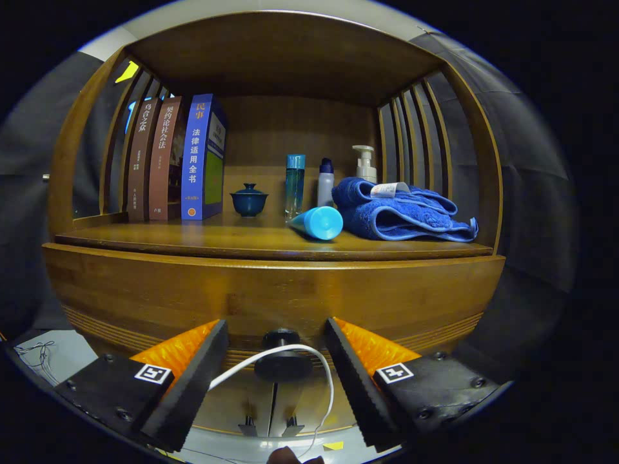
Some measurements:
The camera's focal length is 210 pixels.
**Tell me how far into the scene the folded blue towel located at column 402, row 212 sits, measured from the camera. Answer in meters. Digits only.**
0.216

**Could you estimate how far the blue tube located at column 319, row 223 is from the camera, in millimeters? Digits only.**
188

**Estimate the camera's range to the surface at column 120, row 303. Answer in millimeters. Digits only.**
113

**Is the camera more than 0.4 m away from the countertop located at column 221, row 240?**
Nope

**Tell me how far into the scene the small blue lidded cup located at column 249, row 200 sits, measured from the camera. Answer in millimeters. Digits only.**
370

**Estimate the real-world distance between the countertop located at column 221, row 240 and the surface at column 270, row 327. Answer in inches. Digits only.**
3.7

